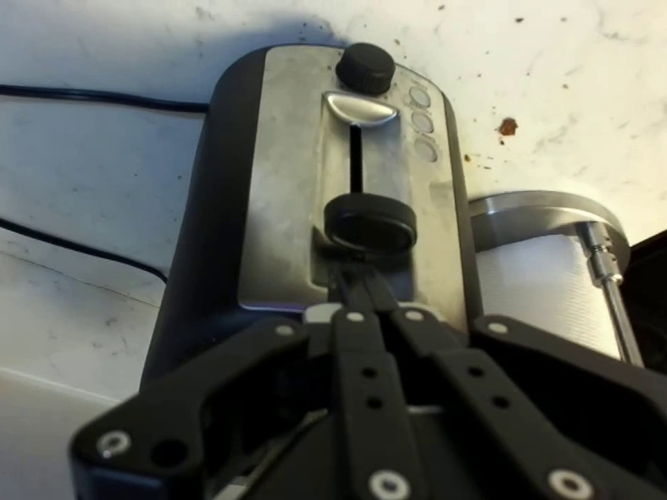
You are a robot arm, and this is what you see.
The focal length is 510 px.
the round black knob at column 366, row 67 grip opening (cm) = 2.6
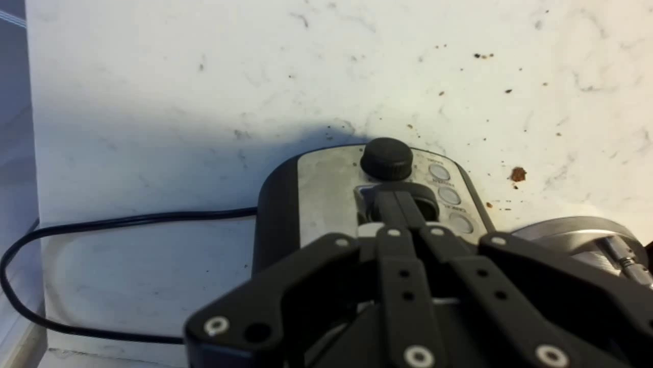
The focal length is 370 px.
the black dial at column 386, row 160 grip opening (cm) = 2.6
